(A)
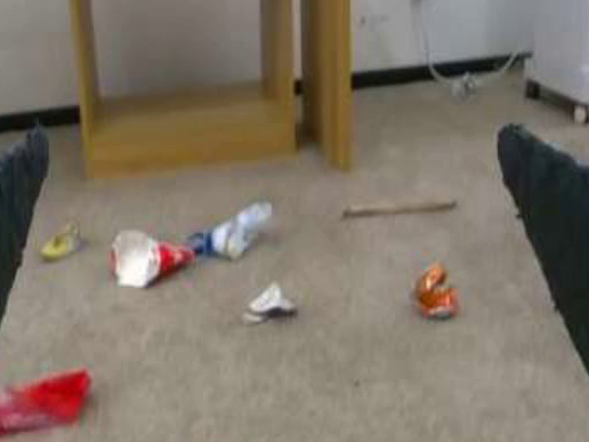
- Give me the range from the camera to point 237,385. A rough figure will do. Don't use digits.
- Eighty-two centimetres.
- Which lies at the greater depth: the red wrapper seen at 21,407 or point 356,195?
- Point 356,195.
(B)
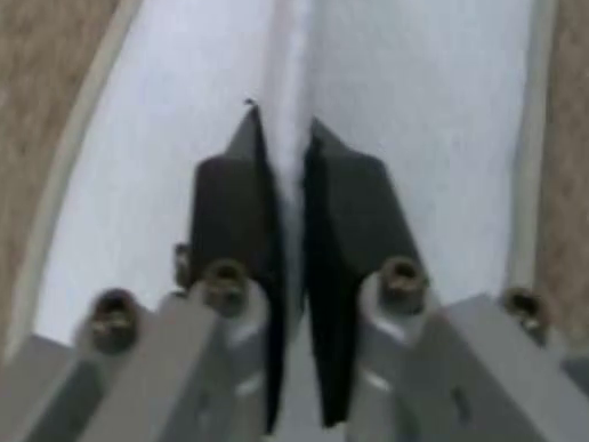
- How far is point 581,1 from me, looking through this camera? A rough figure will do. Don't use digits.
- Thirteen centimetres.
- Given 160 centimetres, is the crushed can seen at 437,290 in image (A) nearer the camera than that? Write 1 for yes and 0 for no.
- 1
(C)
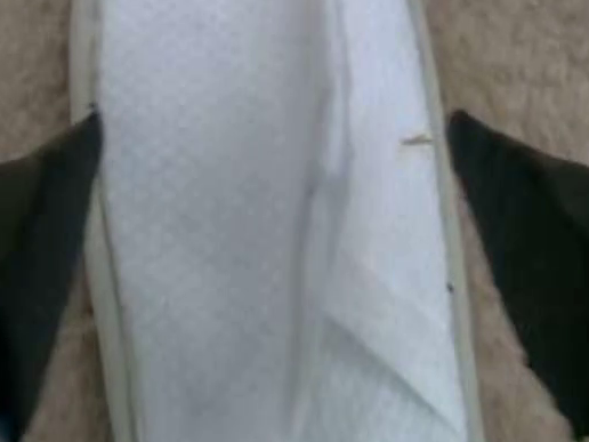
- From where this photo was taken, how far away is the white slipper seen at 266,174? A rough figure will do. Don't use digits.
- Fifteen centimetres.
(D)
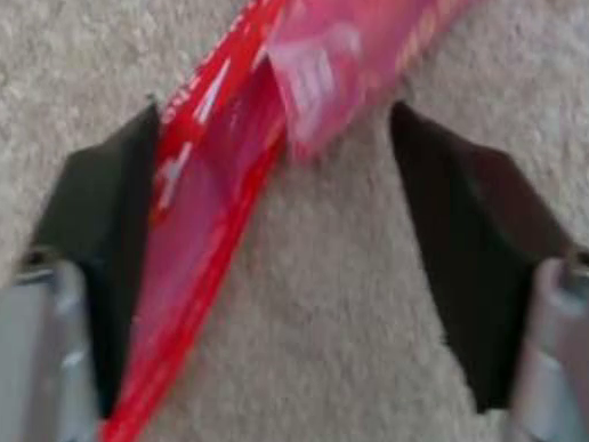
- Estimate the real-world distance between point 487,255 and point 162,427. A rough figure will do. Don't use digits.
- Eight centimetres.
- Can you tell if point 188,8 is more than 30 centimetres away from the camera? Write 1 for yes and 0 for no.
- 0
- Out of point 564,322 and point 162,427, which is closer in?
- Point 564,322.
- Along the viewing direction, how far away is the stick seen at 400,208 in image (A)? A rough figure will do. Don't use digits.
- One hundred twenty-six centimetres.
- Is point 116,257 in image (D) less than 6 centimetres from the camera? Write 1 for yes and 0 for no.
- 0
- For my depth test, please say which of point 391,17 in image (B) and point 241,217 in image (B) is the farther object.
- Point 391,17 in image (B).
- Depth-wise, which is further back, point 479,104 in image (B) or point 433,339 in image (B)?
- Point 479,104 in image (B).
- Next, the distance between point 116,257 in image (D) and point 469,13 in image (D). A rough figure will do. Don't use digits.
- Eleven centimetres.
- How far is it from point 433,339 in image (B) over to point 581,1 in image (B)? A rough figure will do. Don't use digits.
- Nine centimetres.
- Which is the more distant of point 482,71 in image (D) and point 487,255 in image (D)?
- Point 482,71 in image (D).
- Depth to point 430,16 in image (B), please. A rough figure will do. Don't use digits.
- Fourteen centimetres.
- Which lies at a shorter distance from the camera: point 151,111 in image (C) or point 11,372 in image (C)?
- Point 11,372 in image (C).
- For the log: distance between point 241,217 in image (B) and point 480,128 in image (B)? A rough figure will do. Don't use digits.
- Seven centimetres.
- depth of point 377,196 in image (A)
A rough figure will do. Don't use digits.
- One hundred thirty-three centimetres.
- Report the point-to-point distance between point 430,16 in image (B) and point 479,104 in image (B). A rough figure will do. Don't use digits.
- Two centimetres.
